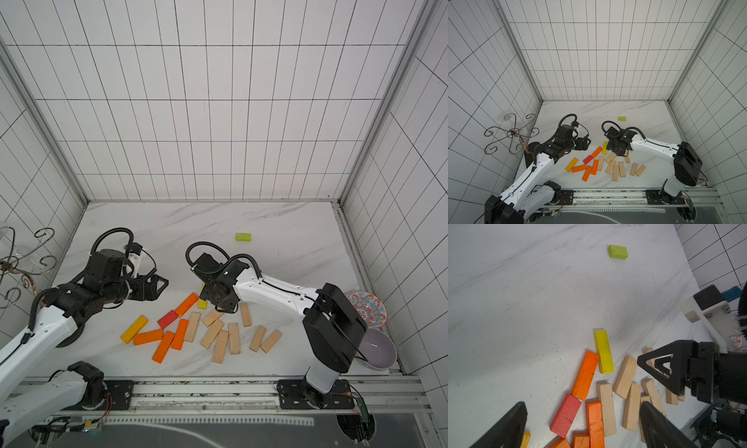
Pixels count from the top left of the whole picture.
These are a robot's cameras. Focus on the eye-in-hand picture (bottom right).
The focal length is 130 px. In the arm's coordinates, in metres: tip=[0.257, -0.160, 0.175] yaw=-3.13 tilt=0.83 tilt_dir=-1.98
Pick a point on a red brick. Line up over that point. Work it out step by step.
Red brick: at (565, 414)
Spot straight below the gripper: (545, 387)
Gap right in the image ≈ 0.035 m
Gap up in the image ≈ -0.042 m
Image right, in the arm's axes = (cos(yaw), sin(yaw)) = (cos(-3.13), sin(-3.13)) = (-1.000, -0.012)
Image up, in the arm's axes = (-sin(yaw), cos(yaw)) = (0.012, -1.000)
Move = gap right · image right + gap up · image up = 0.035 · (-1.000, -0.012) + (-0.042) · (0.012, -1.000) = (-0.036, 0.042) m
Target = tip + move = (0.257, -0.160) + (-0.036, 0.042) = (0.221, -0.118) m
Length of the move = √((-0.036)² + 0.042²) = 0.055 m
Lined up before moving (within 0.02 m)? 0.055 ≥ 0.02, so no
